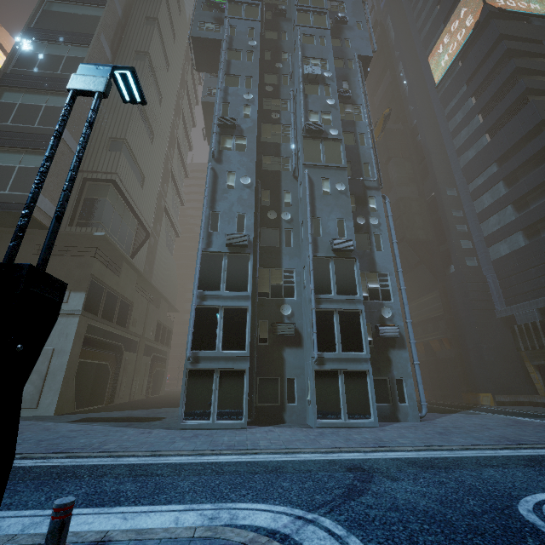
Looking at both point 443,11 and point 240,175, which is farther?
point 443,11

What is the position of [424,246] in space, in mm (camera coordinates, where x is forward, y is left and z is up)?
(31938, -17815, 3044)

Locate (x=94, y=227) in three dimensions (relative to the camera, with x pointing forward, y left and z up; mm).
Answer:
(20703, 13489, 3397)

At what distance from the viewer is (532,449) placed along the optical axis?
9047 mm

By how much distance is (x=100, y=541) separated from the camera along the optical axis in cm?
376

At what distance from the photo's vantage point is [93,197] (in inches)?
876

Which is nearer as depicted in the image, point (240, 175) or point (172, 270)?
point (240, 175)

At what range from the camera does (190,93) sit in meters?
47.0

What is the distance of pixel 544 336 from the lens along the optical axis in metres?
21.2

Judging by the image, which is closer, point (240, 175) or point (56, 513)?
point (56, 513)

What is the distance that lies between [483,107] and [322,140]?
24102mm

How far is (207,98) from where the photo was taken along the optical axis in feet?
97.0

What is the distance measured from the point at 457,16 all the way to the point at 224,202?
139ft

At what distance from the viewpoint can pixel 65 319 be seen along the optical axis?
59.1 feet

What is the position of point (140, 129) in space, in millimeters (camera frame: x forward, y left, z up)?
(27141, 13104, 14291)

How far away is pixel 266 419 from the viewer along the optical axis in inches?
534

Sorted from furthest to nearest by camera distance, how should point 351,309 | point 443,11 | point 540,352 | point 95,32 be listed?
1. point 443,11
2. point 95,32
3. point 540,352
4. point 351,309

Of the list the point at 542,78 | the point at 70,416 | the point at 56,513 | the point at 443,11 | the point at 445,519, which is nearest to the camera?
the point at 56,513

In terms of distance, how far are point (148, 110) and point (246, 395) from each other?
30.6 meters

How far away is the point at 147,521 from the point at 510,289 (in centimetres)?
3251

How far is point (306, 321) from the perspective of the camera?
14.5 m

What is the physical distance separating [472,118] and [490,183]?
347 inches

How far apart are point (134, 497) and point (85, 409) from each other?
18437 millimetres
